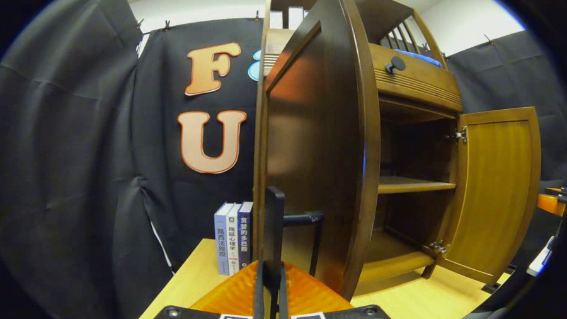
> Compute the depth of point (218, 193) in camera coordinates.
94.2 cm
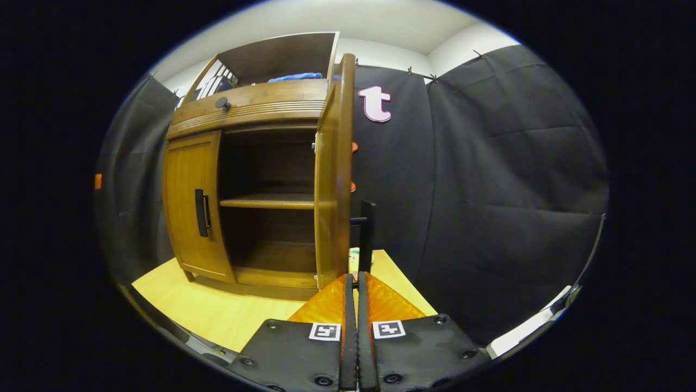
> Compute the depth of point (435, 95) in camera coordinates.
88.5 cm
